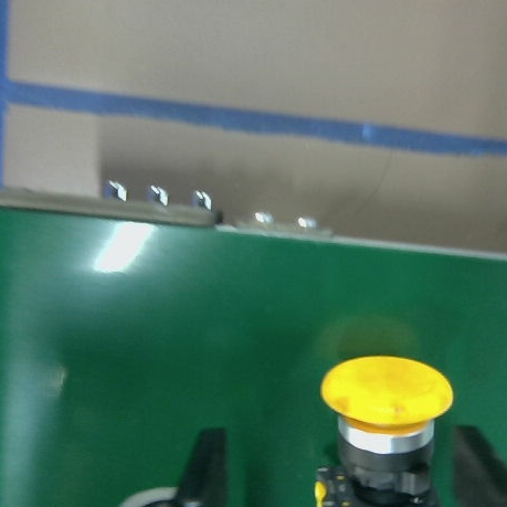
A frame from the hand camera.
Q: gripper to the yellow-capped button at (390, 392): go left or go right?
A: Right.
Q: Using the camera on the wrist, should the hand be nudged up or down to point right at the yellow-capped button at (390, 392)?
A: Up.
